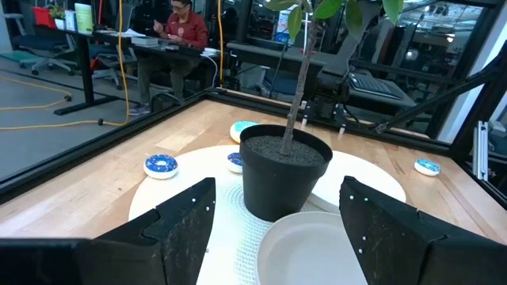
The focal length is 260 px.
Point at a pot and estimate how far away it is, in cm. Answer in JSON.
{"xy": [283, 171], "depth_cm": 29.0}
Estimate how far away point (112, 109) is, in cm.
267.3
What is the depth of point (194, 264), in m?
0.08
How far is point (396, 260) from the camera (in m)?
0.07
